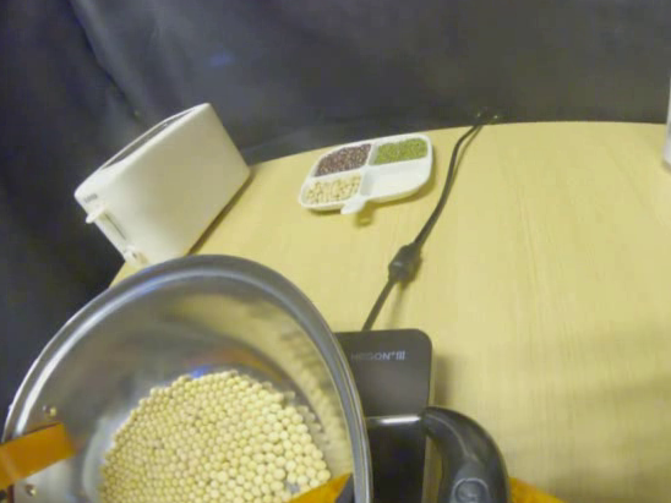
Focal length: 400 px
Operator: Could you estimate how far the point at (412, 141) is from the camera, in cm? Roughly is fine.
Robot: 50 centimeters.
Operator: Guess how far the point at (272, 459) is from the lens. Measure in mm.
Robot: 186 millimeters.
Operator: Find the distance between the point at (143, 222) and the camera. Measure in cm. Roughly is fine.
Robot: 40 centimeters.
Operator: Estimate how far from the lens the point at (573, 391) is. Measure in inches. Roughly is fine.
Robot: 8 inches.
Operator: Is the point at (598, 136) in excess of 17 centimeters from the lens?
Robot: Yes.
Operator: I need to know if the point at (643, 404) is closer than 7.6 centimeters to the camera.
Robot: No.
